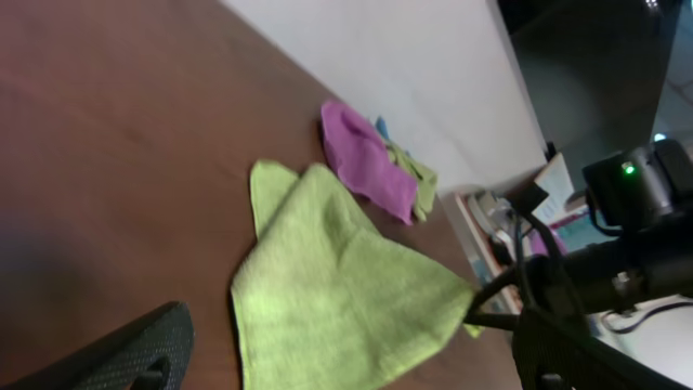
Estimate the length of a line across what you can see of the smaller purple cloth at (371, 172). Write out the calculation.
Physical size ≈ 28.8 cm
Edges: (321, 108), (411, 223)
Size in the image = √((411 − 321)² + (223 − 108)²) = 146 px
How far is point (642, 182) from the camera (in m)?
0.28
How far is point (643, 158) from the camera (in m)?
0.28
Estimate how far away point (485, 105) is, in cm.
102.7
